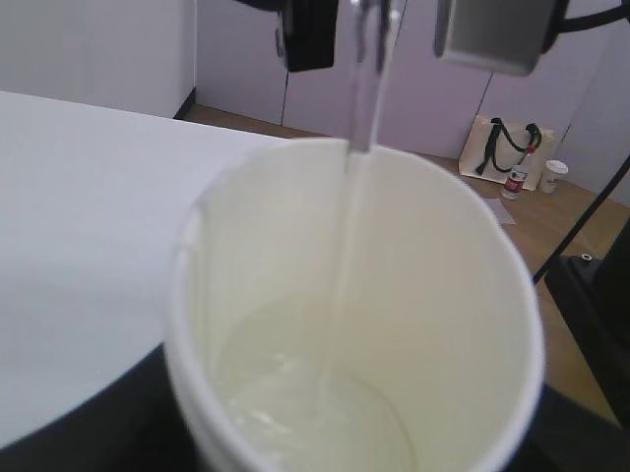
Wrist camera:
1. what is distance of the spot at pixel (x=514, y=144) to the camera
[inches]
I'd say 79.5 in.
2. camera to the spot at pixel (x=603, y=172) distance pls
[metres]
Roughly 2.132 m.
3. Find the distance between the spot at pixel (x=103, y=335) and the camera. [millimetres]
I'd estimate 265 mm.
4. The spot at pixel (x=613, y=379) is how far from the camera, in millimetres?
Estimated at 274 mm.
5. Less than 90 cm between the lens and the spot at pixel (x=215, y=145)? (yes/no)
yes
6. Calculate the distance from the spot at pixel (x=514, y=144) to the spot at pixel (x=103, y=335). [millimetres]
It comes to 2026 mm.
